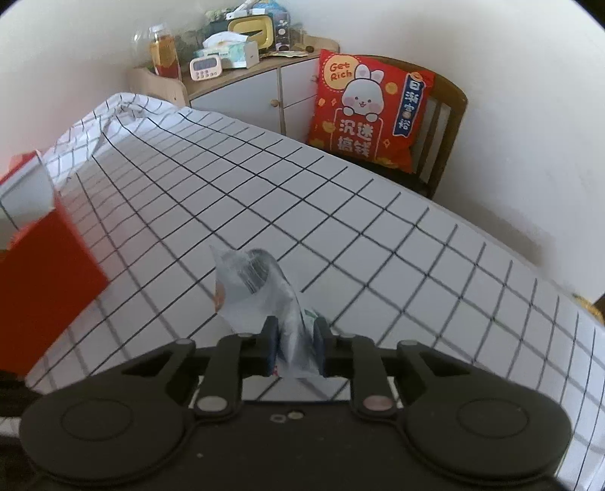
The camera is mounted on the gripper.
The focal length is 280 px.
Checking: how far is the spot at 340,241 from my camera right now? Answer: 27.0 cm.
So how far away from us is the spot at 181,100 in this picture? Answer: 51.0 cm.
The spot at 426,188 is how far from the spot at 340,241? Answer: 72.8 cm.
Depth-wise, the spot at 199,196 or the spot at 498,204: which comes first? Answer: The spot at 199,196.
How far into the scene is the spot at 343,131, counting from the camera? Answer: 80.6 cm.
What's the 3D distance the spot at 450,259 to the spot at 199,196? Answer: 29.1 cm.
